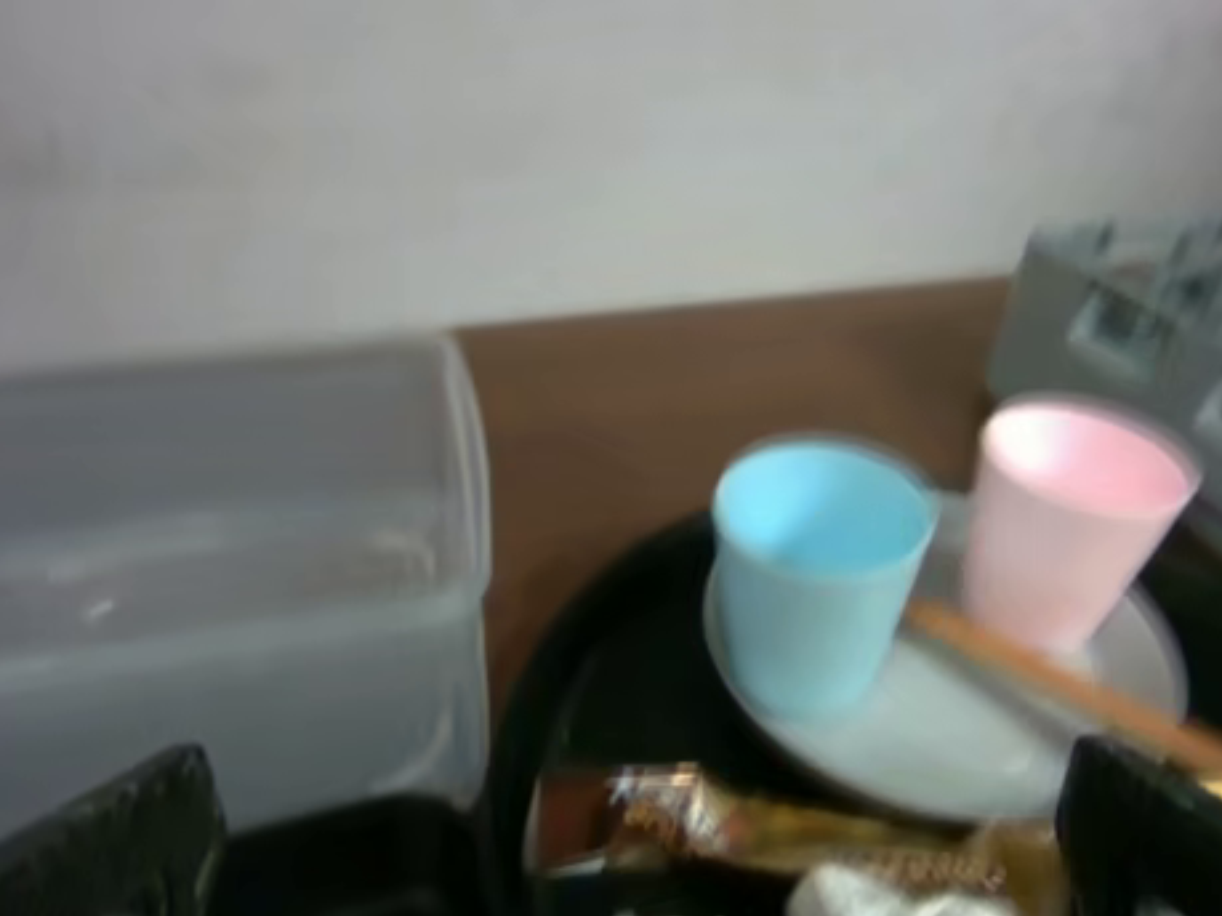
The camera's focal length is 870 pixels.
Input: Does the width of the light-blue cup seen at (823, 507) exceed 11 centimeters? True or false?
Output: False.
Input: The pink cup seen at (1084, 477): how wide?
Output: About 7.1 centimeters.
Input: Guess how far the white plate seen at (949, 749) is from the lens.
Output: About 32.5 centimeters.
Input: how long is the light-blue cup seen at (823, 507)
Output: About 10.7 centimeters.
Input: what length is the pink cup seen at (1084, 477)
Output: About 10.4 centimeters.
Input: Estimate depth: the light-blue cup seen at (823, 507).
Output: About 34.8 centimeters.
